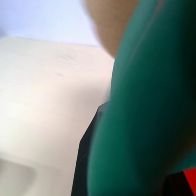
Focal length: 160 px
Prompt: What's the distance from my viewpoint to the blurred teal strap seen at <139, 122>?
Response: I'd say 66 millimetres.

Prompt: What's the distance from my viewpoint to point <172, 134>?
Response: I'd say 65 millimetres.

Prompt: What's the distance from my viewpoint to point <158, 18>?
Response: I'd say 79 millimetres.

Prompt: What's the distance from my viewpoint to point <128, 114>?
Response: I'd say 68 millimetres.

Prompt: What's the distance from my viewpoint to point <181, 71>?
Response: I'd say 69 millimetres.

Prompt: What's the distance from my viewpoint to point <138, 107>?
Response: I'd say 70 millimetres.

